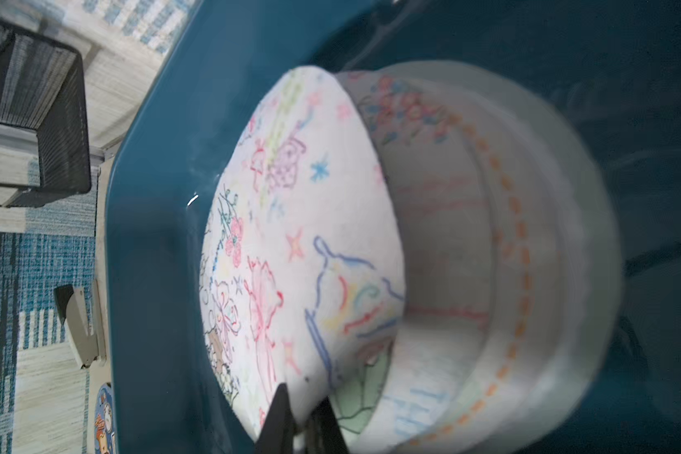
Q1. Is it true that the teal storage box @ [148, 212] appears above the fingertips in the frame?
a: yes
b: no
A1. a

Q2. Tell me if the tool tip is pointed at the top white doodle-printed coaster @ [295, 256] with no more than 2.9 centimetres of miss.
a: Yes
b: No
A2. b

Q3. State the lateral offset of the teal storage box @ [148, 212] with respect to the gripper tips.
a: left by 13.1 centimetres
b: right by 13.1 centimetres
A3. a

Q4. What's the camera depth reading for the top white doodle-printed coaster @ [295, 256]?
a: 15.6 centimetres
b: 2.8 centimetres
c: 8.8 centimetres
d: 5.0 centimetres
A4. c

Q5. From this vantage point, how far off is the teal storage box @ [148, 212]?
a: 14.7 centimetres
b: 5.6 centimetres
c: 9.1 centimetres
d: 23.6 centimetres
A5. d

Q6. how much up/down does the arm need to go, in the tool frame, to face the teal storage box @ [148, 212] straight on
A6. Up by 0.5 centimetres.

